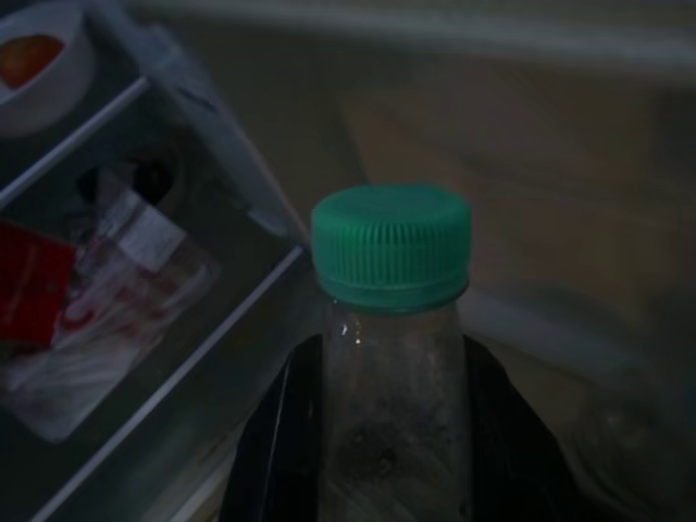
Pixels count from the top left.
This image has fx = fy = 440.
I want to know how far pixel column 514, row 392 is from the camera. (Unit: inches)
3.4
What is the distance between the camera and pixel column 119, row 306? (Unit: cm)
52.9
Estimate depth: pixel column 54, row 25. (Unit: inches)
16.5
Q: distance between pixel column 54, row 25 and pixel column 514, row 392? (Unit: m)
0.520
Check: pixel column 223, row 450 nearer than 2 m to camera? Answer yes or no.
Yes
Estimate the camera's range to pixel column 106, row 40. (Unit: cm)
42.6
